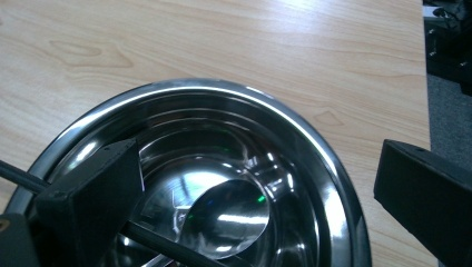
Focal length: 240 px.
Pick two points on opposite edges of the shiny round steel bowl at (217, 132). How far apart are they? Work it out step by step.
Physical size: about 12.4 cm
Edge pixels: (92, 110), (366, 233)
Size in pixels = sqrt((366 - 92)^2 + (233 - 110)^2) = 300 px
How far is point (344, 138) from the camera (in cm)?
17.0
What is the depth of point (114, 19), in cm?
18.7
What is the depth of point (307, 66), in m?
0.191
